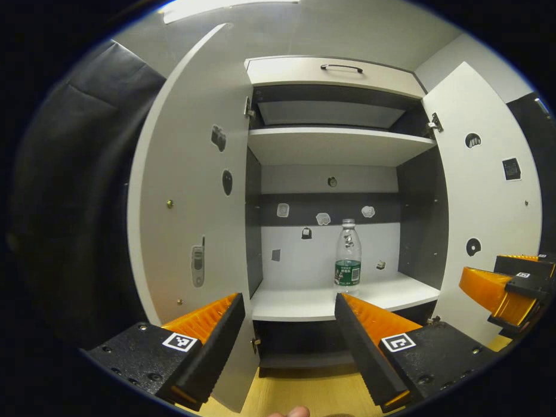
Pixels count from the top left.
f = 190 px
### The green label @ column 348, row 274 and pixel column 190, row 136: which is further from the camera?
The green label @ column 348, row 274.

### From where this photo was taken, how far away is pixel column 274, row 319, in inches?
About 12.8 inches.

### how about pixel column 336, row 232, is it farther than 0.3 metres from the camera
Yes.

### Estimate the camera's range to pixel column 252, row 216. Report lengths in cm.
About 48.9 centimetres.

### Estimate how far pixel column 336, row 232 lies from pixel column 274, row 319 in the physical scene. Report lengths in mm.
About 369 millimetres.

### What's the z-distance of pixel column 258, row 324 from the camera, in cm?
About 38.5 centimetres.

